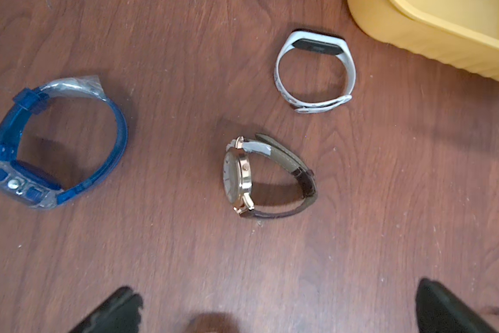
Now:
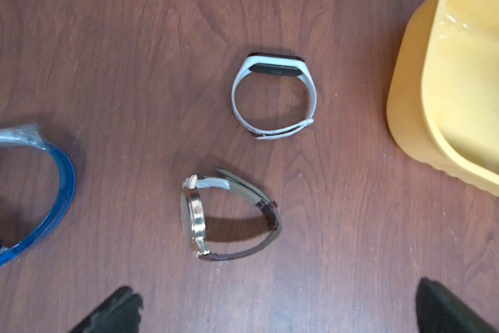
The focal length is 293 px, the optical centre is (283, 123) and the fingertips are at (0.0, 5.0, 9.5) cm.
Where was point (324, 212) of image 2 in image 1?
[354, 187]
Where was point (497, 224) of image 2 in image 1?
out of view
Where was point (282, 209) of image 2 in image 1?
[317, 179]
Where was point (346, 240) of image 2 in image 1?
[373, 215]
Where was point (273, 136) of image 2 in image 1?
[312, 109]
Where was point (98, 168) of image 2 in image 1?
[149, 125]
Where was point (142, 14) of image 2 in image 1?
out of view
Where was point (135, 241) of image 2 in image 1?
[179, 196]
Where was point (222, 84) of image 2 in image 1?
[266, 57]
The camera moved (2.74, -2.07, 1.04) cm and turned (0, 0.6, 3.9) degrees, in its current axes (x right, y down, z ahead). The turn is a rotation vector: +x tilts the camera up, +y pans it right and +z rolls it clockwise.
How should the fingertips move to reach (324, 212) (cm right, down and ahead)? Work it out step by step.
Same point in image 1: (354, 187)
Lens distortion: small
Corrected for the turn = (354, 187) rotated by (0, -0.6, -3.9) degrees = (355, 182)
Parallax in x = 355 - 324 = 31 px
Pixels from centre = 355 - 283 = 72 px
Depth = (focal length × move right - pixels from centre × move ahead) / parallax = (293 × 2.74 - 72 × 1.04) / 31 = (802.82 - 74.88) / 31 = 727.94 / 31 = 23.5 cm
Right of the camera ≈ 3.3 cm
Down from the camera ≈ 6.7 cm
From the fingertips = (right, down, depth) - fingertips = (3.3, 6.7, 23.5) - (0.0, 5.0, 9.5) = (3.3, 1.7, 14.0) cm
Would closing now pinch that exact spot? no
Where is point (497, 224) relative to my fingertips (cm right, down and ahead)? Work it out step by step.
Same point in image 1: out of view, so can't triangulate
Estimated depth ≈ 26.4 cm
Right of the camera ≈ 19.4 cm
Down from the camera ≈ 8.6 cm
From the fingertips = (right, down, depth) - fingertips = (19.4, 8.6, 26.4) - (0.0, 5.0, 9.5) = (19.4, 3.6, 16.9) cm
Would closing now pinch that exact spot? no
